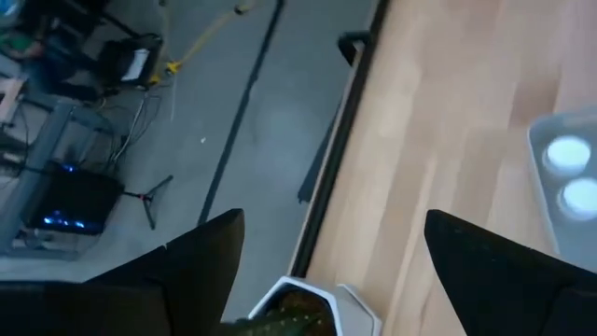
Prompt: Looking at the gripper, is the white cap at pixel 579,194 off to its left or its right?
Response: Right.

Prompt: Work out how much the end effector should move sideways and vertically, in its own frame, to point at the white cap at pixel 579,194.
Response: 280 millimetres right, then 74 millimetres down.

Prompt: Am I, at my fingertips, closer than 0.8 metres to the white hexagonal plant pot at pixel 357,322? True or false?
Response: True.

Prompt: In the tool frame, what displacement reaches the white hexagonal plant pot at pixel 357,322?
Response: 60 millimetres right, then 250 millimetres down, then 192 millimetres forward.

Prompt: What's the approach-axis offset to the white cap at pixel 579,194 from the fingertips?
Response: 190 millimetres.

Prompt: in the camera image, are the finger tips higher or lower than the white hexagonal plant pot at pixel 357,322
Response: Higher.

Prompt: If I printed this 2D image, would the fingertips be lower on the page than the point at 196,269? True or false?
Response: False.

